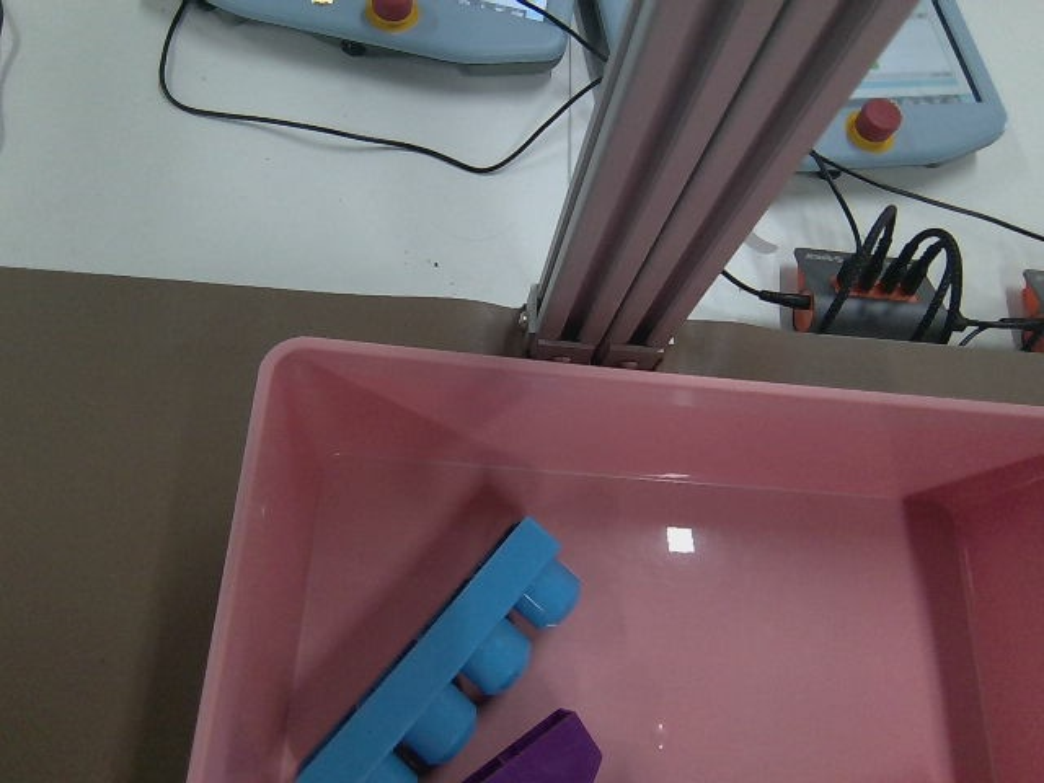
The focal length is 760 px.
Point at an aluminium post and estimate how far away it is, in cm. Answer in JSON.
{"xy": [703, 178], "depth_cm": 23.6}
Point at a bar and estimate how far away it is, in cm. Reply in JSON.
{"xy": [455, 653], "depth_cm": 28.4}
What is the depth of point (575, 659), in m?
0.321
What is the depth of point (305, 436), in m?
0.293
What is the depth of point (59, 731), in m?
0.286
